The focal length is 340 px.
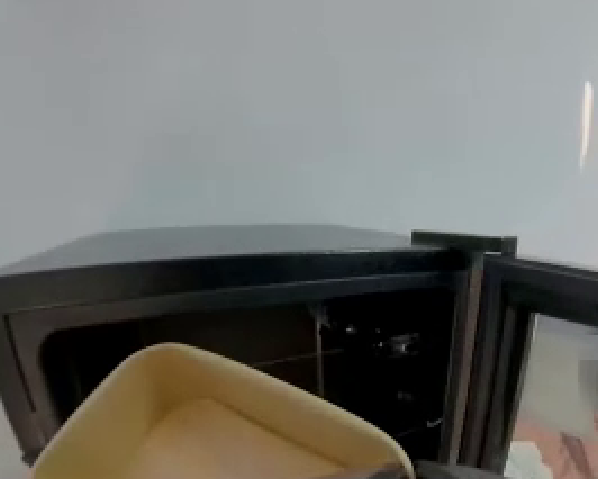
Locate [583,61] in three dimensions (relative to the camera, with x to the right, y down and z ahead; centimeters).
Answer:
(79.8, -59.2, 75.8)

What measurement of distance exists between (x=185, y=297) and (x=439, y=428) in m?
0.27

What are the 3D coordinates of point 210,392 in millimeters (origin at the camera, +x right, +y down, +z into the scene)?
(-45, 70, 154)

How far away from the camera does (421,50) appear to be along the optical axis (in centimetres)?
62.3

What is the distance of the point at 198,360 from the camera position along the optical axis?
0.505 ft

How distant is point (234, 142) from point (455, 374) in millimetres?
465

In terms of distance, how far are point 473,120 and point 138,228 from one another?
2.216 feet

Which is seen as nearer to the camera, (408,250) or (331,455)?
(331,455)

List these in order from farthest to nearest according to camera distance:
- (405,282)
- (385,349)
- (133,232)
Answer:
(133,232) > (385,349) > (405,282)

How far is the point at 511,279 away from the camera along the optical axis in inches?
8.92

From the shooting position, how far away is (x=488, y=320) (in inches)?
9.51

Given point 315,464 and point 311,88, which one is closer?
point 315,464

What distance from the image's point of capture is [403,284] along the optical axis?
10.25 inches

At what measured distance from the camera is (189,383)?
0.522ft

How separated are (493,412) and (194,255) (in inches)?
10.94

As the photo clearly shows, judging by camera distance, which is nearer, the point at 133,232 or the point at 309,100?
the point at 133,232

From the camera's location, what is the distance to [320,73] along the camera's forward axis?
581 mm

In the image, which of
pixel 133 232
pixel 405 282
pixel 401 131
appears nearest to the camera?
pixel 405 282

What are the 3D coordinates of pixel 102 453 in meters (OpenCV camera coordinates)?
(-0.106, 0.100, 0.149)

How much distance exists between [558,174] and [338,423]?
3.262 feet

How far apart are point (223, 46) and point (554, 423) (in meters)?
0.67

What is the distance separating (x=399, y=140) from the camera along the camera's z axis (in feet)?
2.08

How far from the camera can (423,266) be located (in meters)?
0.27
